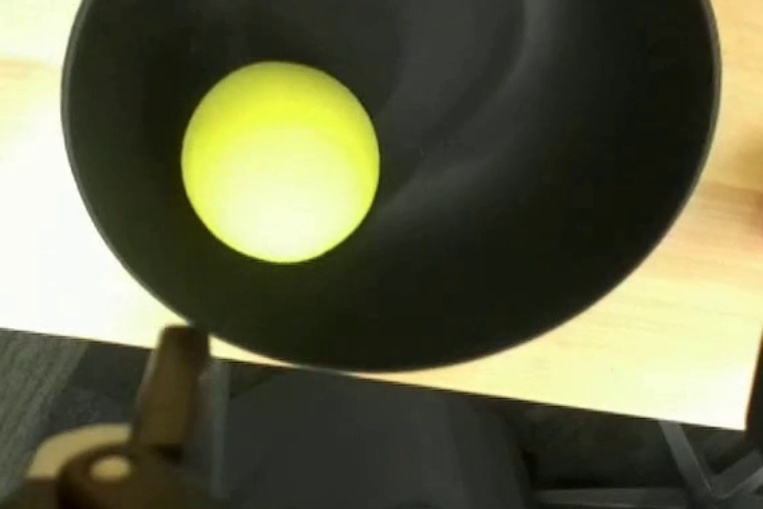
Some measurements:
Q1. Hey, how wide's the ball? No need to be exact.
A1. 0.06 m

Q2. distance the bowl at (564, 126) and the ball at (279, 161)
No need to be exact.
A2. 0.09 m

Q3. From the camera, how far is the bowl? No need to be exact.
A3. 0.30 m

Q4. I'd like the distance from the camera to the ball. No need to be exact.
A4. 0.26 m

